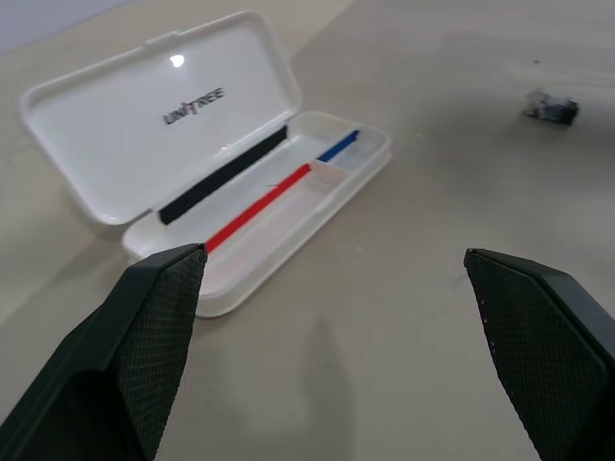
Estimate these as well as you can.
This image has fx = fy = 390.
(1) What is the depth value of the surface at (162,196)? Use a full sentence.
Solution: Measured from the camera, the surface at (162,196) is 9.5 inches away.
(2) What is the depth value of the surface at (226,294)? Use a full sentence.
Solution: Measured from the camera, the surface at (226,294) is 7.9 inches away.
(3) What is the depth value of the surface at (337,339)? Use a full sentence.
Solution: Measured from the camera, the surface at (337,339) is 7.4 inches away.
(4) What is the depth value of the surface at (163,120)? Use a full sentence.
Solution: Measured from the camera, the surface at (163,120) is 9.3 inches away.
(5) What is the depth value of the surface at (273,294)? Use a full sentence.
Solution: Measured from the camera, the surface at (273,294) is 8.3 inches away.
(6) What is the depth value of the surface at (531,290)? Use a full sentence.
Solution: Measured from the camera, the surface at (531,290) is 2.9 inches away.
